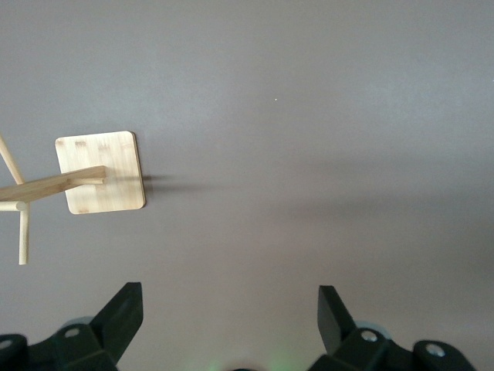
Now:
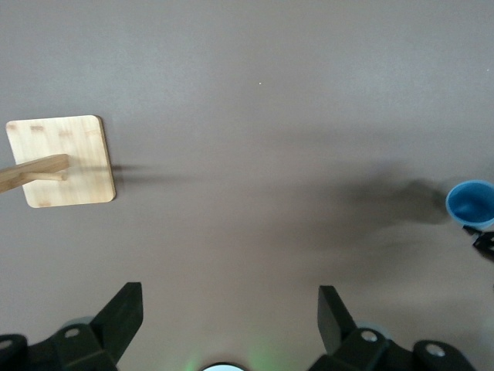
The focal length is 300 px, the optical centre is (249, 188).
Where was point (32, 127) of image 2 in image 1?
[76, 143]
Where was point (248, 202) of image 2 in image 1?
[266, 210]
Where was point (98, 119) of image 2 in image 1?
[132, 134]
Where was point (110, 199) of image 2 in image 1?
[141, 207]
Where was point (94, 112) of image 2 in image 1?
[129, 128]
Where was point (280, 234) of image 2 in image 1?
[297, 240]
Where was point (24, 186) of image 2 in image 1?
[66, 193]
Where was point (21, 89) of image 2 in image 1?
[69, 110]
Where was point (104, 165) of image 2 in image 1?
[136, 175]
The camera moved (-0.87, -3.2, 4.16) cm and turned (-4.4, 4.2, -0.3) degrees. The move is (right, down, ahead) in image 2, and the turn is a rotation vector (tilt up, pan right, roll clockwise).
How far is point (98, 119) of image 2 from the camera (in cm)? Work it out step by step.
Match in image 1: (132, 134)
Lens distortion: small
Corrected for the turn = (132, 134) rotated by (4.4, -4.2, 0.3) degrees = (104, 107)
Disparity in y = 107 - 119 = -12 px
Pixels from centre = 107 - 188 = -81 px
Depth = (focal length * move down - pixels from centre * move ahead) / disparity = (300 * (-3.2) - (-81) * 4.16) / (-12) = (-960 - (-336.96)) / (-12) = -623.04 / (-12) = 51.9 cm
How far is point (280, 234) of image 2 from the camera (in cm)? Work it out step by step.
Match in image 1: (297, 240)
Lens distortion: small
Corrected for the turn = (297, 240) rotated by (4.4, -4.2, 0.3) degrees = (274, 216)
Disparity in y = 216 - 234 = -18 px
Pixels from centre = 216 - 188 = 28 px
Depth = (focal length * move down - pixels from centre * move ahead) / disparity = (300 * (-3.2) - 28 * 4.16) / (-18) = (-960 - 116.48) / (-18) = -1076.48 / (-18) = 59.8 cm
